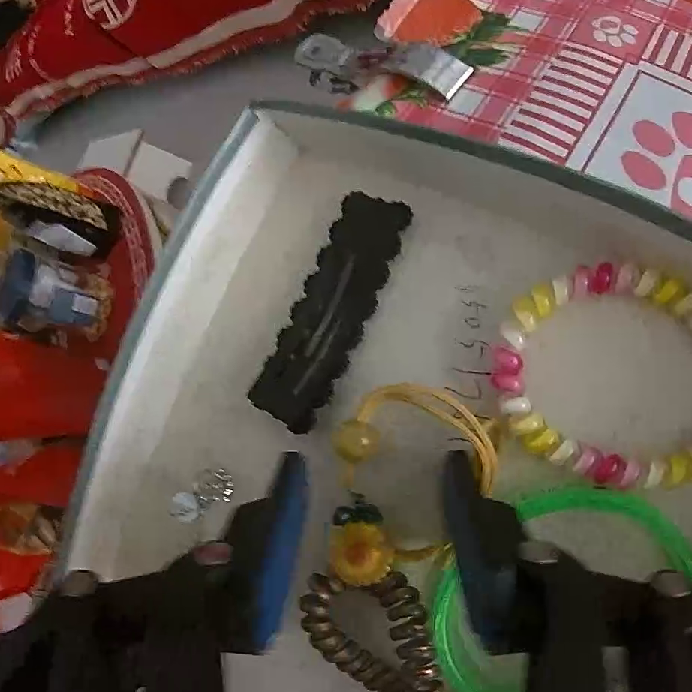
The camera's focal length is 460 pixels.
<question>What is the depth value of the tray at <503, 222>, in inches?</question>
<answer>5.2 inches.</answer>
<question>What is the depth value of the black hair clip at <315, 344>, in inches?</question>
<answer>5.8 inches.</answer>
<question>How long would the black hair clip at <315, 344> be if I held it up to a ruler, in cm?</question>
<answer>Maybe 7.8 centimetres.</answer>
